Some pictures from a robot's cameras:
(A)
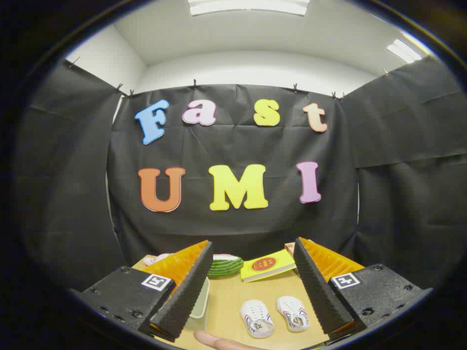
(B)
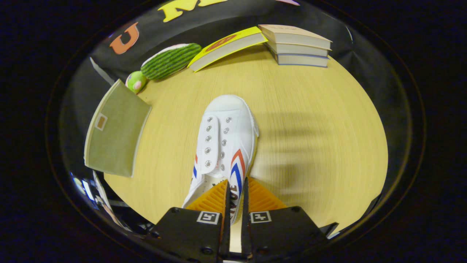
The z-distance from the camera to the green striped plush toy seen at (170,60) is 293 mm.
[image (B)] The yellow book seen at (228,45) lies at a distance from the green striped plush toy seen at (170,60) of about 230 mm.
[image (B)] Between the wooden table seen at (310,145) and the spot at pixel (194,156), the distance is 196 mm.
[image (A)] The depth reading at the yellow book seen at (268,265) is 637 mm.
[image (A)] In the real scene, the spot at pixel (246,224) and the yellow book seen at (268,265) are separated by 321 mm, point to point.
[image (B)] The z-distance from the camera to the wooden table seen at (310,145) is 160 mm.
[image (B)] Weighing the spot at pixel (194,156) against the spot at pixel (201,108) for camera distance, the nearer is the spot at pixel (194,156).
